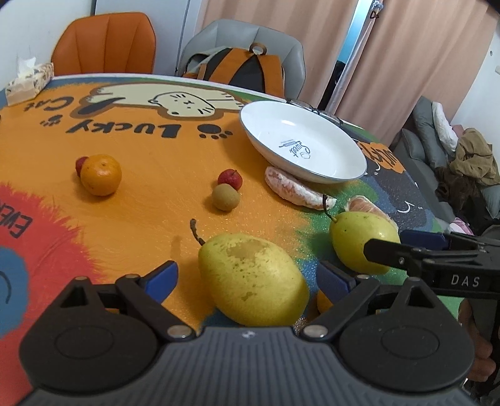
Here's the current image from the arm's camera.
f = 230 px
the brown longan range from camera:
0.223 m
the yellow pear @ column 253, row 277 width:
0.076 m
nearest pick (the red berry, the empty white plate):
The red berry
